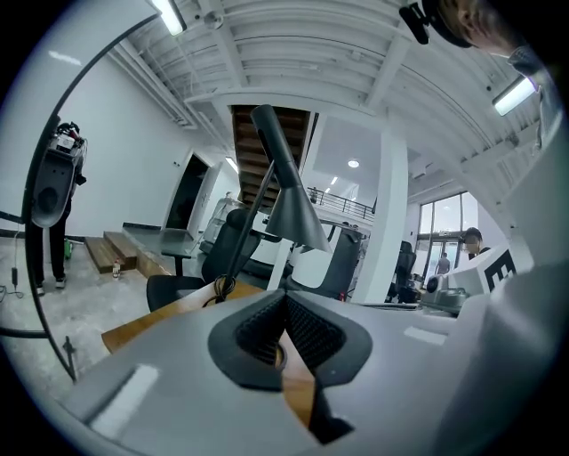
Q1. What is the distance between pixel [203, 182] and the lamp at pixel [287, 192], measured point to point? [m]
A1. approximately 4.19 metres

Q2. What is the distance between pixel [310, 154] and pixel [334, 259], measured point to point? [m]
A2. approximately 1.22 metres

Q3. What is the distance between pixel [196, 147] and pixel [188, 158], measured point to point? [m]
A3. approximately 0.37 metres

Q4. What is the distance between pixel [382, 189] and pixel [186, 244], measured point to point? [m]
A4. approximately 3.31 metres

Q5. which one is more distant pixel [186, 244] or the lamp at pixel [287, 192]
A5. pixel [186, 244]

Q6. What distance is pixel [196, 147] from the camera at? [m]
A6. approximately 2.74 metres

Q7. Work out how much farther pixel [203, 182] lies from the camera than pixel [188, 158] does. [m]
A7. approximately 0.84 metres

